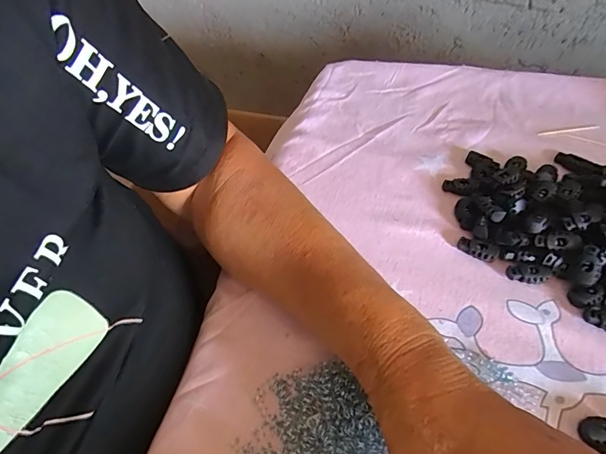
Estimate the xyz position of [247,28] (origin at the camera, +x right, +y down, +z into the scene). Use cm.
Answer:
(-12.3, -43.5, 89.8)

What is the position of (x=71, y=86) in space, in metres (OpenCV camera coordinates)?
(-0.117, -0.071, 0.199)

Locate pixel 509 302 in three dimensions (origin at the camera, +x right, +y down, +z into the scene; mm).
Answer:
(148, 55, 309)

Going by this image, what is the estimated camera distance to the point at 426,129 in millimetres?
426

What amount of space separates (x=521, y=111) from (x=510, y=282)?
0.213 metres

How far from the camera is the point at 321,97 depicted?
0.460 m

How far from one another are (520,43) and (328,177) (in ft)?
1.794

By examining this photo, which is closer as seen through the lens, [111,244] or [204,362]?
[111,244]

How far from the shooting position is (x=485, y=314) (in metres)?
0.304

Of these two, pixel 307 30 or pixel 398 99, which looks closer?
pixel 398 99

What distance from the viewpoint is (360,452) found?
0.237 meters

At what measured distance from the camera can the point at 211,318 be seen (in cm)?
29.9

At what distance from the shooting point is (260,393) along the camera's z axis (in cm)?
26.4

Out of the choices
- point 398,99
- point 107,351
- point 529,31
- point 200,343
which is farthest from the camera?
point 529,31

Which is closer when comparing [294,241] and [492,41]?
[294,241]

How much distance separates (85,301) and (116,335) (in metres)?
0.033

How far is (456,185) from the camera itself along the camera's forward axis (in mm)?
370

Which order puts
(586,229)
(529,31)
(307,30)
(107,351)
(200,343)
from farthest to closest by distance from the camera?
(307,30) → (529,31) → (586,229) → (200,343) → (107,351)

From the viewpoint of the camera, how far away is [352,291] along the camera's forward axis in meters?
0.226

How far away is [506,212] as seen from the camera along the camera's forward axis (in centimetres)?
33.4

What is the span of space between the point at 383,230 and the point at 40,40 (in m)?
0.267

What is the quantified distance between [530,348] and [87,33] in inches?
12.88

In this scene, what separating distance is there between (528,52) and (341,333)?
2.355 ft
